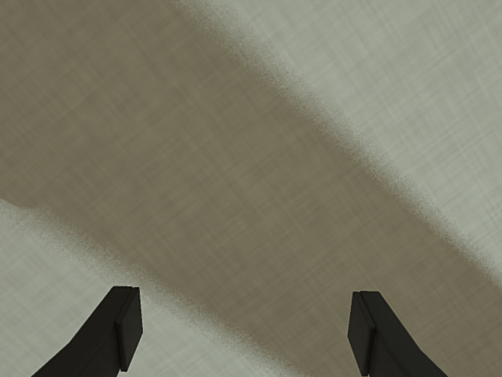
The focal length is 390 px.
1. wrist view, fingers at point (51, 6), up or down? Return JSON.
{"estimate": "up"}
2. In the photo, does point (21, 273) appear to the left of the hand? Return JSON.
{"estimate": true}
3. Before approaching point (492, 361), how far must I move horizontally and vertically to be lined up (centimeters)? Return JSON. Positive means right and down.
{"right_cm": 10.6, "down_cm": 5.4}
